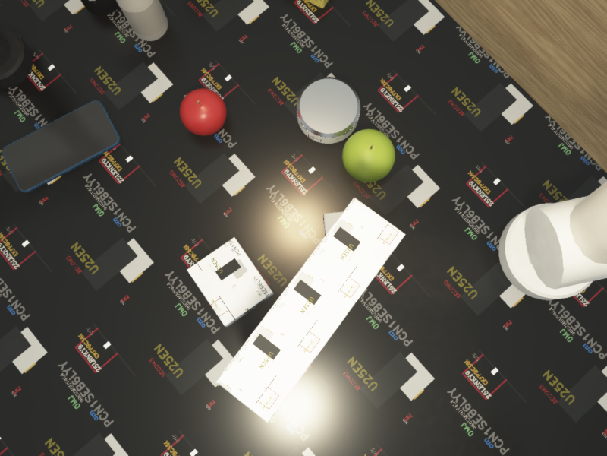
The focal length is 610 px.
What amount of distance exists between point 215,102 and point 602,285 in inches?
22.03

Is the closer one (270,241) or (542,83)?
(270,241)

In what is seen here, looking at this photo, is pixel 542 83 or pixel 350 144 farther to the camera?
pixel 542 83

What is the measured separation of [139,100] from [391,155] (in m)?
0.358

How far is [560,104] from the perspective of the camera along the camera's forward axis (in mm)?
1771

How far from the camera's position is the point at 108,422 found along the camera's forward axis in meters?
0.776

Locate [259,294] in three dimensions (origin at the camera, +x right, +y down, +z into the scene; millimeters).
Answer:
(-56, 84, 776)

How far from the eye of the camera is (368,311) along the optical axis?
798 millimetres

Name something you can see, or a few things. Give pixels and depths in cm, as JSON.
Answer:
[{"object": "can", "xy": [328, 110], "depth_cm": 80.9}, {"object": "phone", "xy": [61, 146], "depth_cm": 83.1}, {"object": "box", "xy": [310, 309], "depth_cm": 52.5}]

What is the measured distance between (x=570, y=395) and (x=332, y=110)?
0.477 metres

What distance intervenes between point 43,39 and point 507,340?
75.9 centimetres

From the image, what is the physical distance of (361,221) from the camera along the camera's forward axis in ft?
1.766

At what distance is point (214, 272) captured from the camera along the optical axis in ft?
2.564

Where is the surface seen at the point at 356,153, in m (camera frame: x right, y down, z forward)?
(0.067, -0.095, 0.773)

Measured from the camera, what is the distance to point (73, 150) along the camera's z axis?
0.830 meters

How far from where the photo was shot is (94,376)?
0.786 meters

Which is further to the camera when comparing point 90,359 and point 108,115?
point 108,115

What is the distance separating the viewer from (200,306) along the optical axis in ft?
2.627
